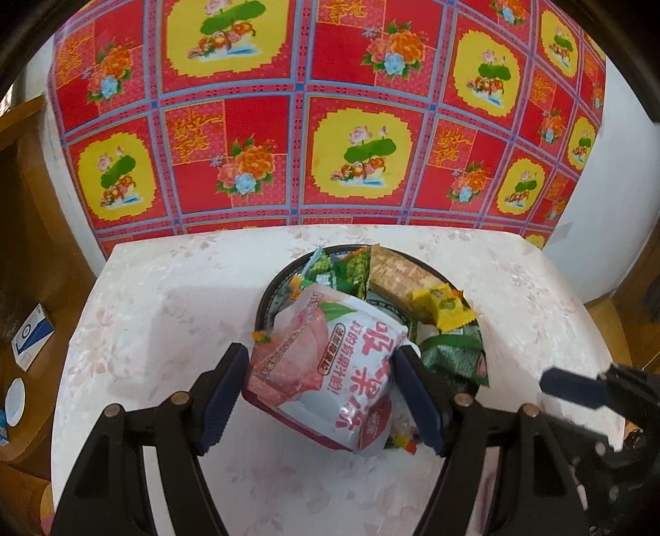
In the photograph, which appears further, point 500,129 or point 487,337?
point 500,129

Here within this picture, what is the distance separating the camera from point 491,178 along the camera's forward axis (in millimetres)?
286

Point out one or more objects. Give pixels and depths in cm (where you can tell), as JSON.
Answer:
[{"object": "pink-and-white drink pouch", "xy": [326, 363], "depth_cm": 10.2}, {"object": "small blue-and-white box", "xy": [31, 340]}]

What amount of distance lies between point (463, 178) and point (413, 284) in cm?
20.8

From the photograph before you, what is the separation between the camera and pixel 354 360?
10.6 cm

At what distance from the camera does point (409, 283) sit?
19.6 cm

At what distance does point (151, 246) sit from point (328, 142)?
22.8 cm

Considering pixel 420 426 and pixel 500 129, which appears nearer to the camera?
pixel 420 426

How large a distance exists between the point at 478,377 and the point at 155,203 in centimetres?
35.3

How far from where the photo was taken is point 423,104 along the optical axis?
210 mm

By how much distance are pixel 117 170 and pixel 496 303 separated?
44.9cm

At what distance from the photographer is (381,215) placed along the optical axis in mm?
316

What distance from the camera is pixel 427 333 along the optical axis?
158 mm

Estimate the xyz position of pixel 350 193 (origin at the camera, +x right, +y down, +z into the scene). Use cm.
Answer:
(3.6, -10.4, 28.7)

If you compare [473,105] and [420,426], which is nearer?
[420,426]

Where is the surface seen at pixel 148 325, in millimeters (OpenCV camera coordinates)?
(-143, 38, 174)

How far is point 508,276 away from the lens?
0.824ft

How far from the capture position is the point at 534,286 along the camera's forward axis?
241 mm
